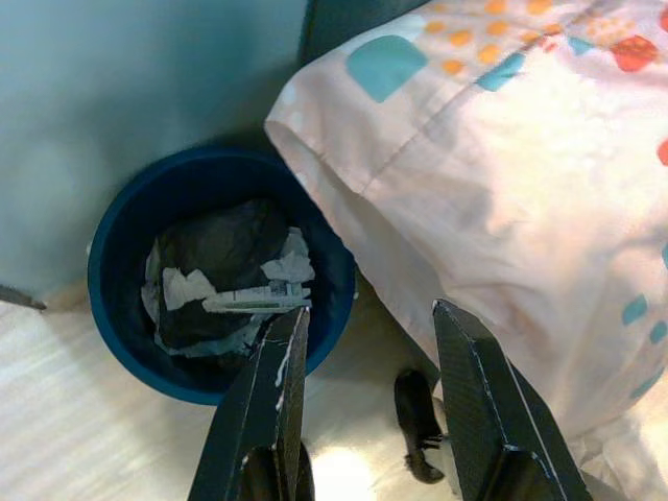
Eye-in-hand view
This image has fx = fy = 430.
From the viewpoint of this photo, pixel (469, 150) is 230 millimeters away.
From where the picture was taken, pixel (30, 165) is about 358 millimeters away.
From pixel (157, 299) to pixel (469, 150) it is 442 millimeters.
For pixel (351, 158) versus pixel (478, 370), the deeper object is pixel (351, 158).
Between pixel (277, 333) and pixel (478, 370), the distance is 43 millimeters.
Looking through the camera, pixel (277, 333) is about 95 millimeters away.
